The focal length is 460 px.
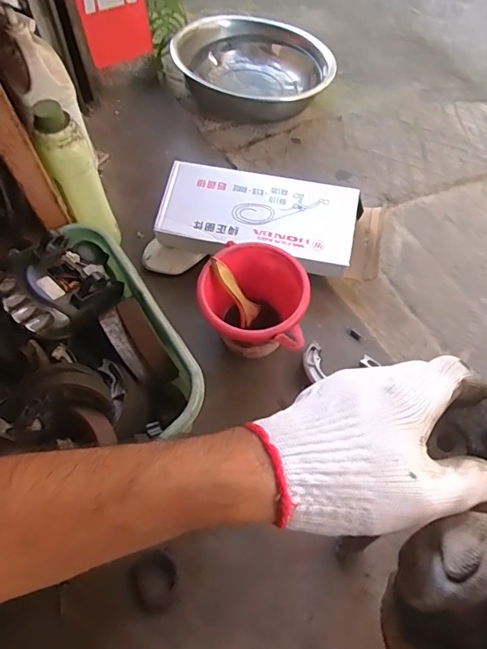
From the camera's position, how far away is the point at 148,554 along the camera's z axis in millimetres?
602

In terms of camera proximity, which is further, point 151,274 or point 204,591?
point 151,274

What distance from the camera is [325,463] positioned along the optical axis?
225 millimetres

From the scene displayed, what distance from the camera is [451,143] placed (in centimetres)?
109.4

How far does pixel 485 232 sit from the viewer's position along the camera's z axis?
92.0cm

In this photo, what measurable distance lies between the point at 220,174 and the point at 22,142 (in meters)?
0.329

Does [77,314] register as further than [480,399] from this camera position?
Yes

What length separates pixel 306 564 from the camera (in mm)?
585

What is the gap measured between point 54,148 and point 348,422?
555 mm

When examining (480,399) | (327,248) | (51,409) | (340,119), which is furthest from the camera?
(340,119)

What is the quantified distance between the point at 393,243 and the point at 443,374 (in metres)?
0.651

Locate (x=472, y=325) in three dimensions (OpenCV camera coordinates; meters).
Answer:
(0.391, 0.000, 0.775)

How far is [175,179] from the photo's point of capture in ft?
2.507

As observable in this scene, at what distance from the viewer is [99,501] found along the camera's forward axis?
223 millimetres

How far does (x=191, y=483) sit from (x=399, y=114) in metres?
1.140

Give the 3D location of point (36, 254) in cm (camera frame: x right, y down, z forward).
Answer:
(-25.5, -8.8, 57.4)

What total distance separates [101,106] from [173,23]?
0.271 meters

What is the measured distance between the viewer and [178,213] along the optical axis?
29.28 inches

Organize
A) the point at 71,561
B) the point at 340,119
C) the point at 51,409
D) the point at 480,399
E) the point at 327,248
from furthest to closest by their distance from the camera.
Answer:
the point at 340,119, the point at 327,248, the point at 51,409, the point at 480,399, the point at 71,561

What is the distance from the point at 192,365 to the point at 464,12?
185.6 cm

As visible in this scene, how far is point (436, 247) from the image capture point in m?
0.882

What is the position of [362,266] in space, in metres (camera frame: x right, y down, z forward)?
(0.201, -0.099, 0.764)

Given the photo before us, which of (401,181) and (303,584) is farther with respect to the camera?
(401,181)
